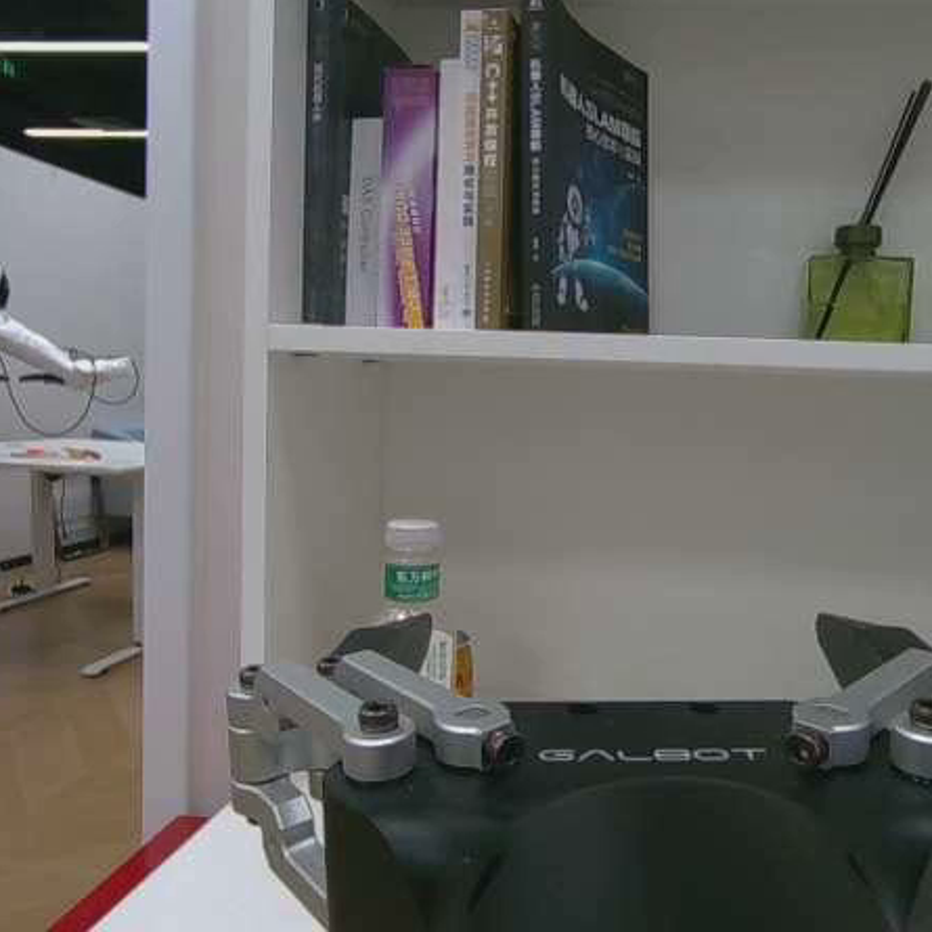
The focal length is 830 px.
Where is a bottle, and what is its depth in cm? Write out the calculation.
Pixel: (870, 304)
Endpoints: (807, 282), (912, 282)
Size in pixels = 912 − 807 = 105 px
Real size ≈ 9.0 cm
Depth = focal length × real size ÷ size in pixels = 830 × 9.0 ÷ 105 = 71.1 cm
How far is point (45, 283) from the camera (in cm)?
454.9
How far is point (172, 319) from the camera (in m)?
0.845
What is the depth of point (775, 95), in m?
0.760
